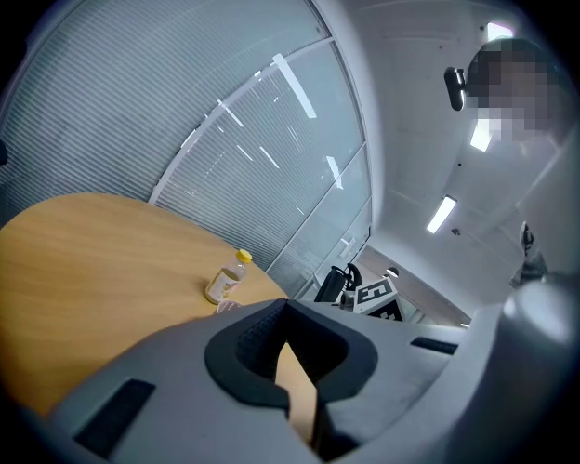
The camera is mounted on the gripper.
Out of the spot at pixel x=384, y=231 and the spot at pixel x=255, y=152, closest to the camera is the spot at pixel x=255, y=152.
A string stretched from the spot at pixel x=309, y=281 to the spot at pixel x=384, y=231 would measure 2.93 meters.
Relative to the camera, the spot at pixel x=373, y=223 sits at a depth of 3.12 meters.
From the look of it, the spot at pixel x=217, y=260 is 0.56 meters from the camera.
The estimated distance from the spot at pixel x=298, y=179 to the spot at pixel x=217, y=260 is 0.85 meters.
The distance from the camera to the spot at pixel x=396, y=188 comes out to 2.83 meters.
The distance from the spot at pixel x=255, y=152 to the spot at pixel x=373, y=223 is 3.25 meters.
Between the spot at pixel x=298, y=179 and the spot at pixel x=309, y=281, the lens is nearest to the spot at pixel x=298, y=179.
